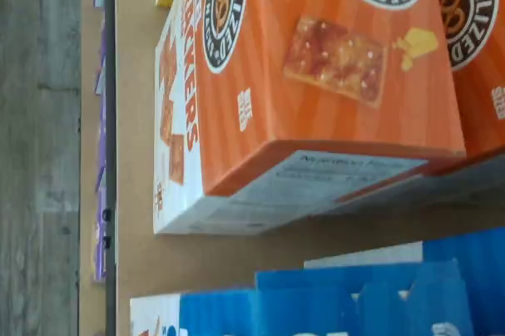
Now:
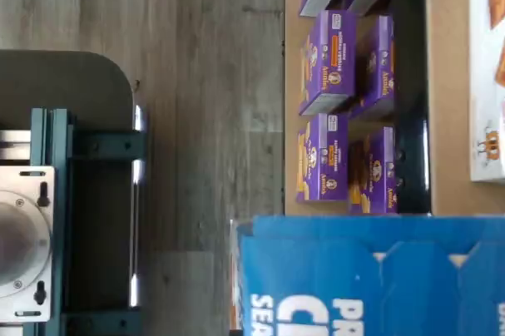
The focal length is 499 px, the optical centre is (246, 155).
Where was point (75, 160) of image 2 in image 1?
out of view
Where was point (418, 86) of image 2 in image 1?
[112, 145]
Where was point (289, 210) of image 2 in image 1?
[84, 294]
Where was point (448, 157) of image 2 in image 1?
[132, 211]
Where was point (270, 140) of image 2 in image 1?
[67, 220]
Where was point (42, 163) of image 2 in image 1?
out of view
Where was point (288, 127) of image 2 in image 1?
[83, 205]
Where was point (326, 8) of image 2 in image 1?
hidden
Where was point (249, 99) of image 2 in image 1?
[43, 177]
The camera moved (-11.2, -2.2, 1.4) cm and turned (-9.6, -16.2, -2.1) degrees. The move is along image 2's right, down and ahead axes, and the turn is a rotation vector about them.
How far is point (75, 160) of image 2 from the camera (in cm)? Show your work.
Match in image 1: out of view, so can't triangulate
Depth by eye ≈ 68.2 cm
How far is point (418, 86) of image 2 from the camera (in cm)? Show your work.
Match in image 1: (112, 145)
Lens distortion: small
Corrected for the turn = (112, 145) rotated by (9.6, 16.2, 2.1) degrees = (257, 59)
Parallax in x = 257 − 418 = -161 px
Pixels from centre = 257 − 246 = 11 px
Depth = (focal length × move right − pixels from centre × move ahead) / parallax = (499 × (-11.2) − 11 × 1.4) / (-161) = (-5588.8 − 15.4) / (-161) = -5604.2 / (-161) = 34.8 cm
